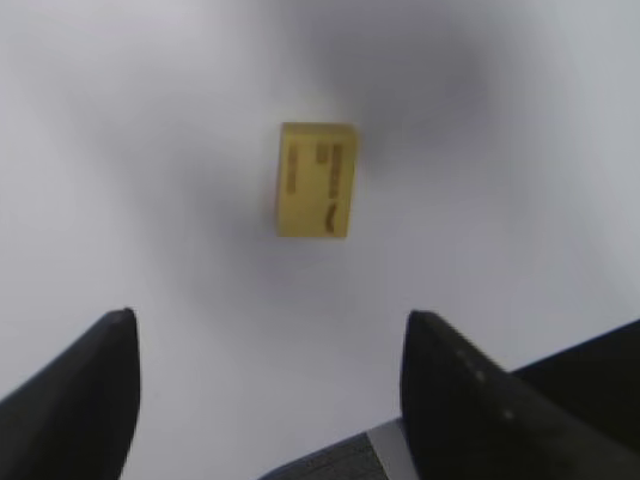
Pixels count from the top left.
**Question:** How wide is the small yellow eraser at pixel (320, 152) from the gripper's point of view, in cm? Roughly is fine.
**Answer:** 2

**Question:** From this vantage point, how far off is the small yellow eraser at pixel (320, 152), in cm? Roughly is fine.
**Answer:** 16

**Question:** What is the length of the small yellow eraser at pixel (320, 152) at its widest or tallest, whichever is longer, in cm? Roughly is fine.
**Answer:** 3

